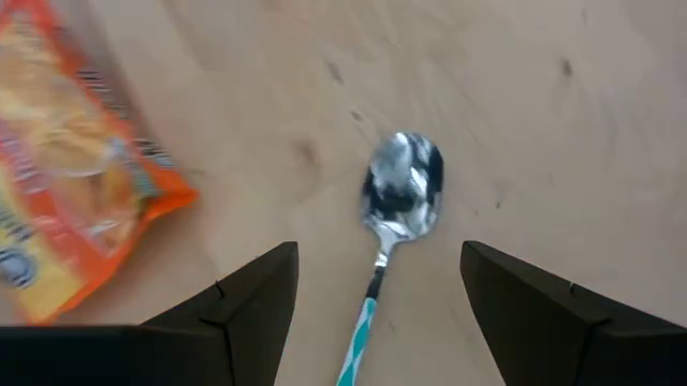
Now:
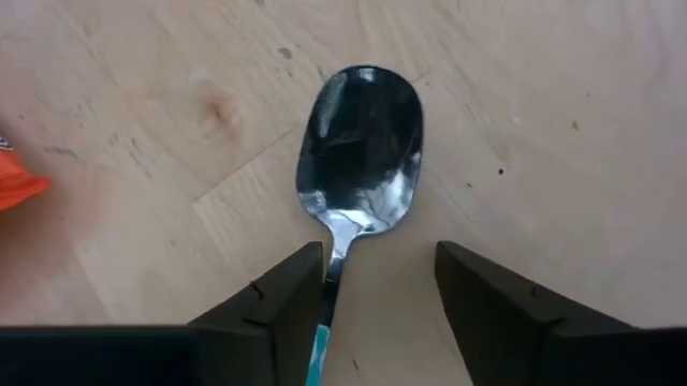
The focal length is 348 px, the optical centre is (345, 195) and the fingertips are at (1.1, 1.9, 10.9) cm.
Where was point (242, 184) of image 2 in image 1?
[321, 202]
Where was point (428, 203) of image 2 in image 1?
[448, 221]
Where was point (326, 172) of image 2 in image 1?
[380, 197]
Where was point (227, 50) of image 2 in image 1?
[317, 113]
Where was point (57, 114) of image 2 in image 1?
[200, 147]
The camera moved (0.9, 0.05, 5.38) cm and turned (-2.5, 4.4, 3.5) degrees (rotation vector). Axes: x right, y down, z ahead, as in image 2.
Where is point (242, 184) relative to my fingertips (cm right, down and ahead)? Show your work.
In image 1: (321, 202)
Lens distortion: small
Corrected for the turn = (321, 202) rotated by (2.5, -4.4, -3.5) degrees = (294, 189)
Shift in x = 294 - 242 = 52 px
Pixels from centre = 294 - 345 = -51 px
Depth = (focal length * move right - pixels from centre * move ahead) / shift = (348 * 0.9 - (-51) * 5.38) / 52 = (313.2 - (-274.38)) / 52 = 587.58 / 52 = 11.3 cm
Right of the camera = (x - centre x) * depth / focal length = (242 - 345) * 11.3 / 348 = -3.3 cm
Down from the camera = (y - centre y) * depth / focal length = (184 - 195) * 11.3 / 348 = -0.4 cm
Offset = (right, down, depth) - fingertips = (-3.3, -0.4, 11.3) - (1.1, 1.9, 10.9) = (-4.4, -2.3, 0.4) cm
Would closing now pinch that exact spot? no
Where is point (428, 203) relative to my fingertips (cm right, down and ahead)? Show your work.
In image 1: (448, 221)
Lens distortion: small
Corrected for the turn = (448, 221) rotated by (2.5, -4.4, -3.5) degrees = (420, 200)
Shift in x = 420 - 428 = -8 px, too small to triangulate
Depth by eye ~ 10.3 cm
Right of the camera = (x - centre x) * depth / focal length = (428 - 345) * 10.3 / 348 = 2.5 cm
Down from the camera = (y - centre y) * depth / focal length = (203 - 195) * 10.3 / 348 = 0.2 cm
Offset = (right, down, depth) - fingertips = (2.5, 0.2, 10.3) - (1.1, 1.9, 10.9) = (1.4, -1.7, -0.6) cm
Would closing now pinch that exact spot? maybe
